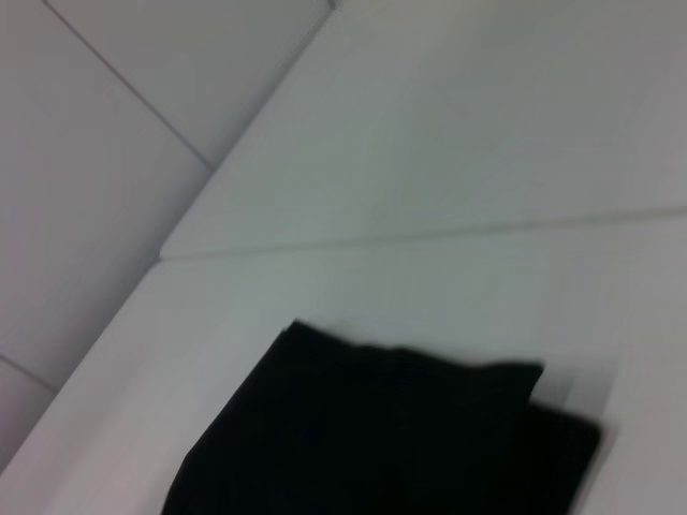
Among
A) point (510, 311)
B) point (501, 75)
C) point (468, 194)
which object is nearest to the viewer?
point (510, 311)

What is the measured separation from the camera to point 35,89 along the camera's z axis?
832 mm

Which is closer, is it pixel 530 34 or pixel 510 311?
pixel 510 311

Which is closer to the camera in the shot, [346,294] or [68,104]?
[346,294]

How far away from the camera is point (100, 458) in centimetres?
63.0

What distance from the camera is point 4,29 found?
2.636ft

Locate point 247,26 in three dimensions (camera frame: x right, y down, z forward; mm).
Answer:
(-162, -369, 1035)

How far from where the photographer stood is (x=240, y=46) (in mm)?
1030

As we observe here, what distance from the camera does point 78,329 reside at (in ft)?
2.88

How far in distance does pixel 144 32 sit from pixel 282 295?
0.52m

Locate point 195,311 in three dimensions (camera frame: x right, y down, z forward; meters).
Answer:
(-0.167, 0.057, 0.707)

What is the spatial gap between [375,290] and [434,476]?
18.7cm

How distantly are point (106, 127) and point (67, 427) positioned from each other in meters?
0.41

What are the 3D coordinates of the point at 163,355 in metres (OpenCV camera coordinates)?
(-0.195, 0.101, 0.686)

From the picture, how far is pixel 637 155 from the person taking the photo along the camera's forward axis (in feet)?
1.47

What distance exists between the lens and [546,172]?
1.616ft

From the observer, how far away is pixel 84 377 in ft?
2.56

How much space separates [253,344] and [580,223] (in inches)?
11.81

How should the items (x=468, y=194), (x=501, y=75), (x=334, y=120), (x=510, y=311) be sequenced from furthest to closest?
(x=334, y=120)
(x=501, y=75)
(x=468, y=194)
(x=510, y=311)

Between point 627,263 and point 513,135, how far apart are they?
19.7cm

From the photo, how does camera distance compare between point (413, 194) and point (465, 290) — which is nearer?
point (465, 290)

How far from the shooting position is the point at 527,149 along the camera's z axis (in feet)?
1.73

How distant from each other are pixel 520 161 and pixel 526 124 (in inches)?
1.90
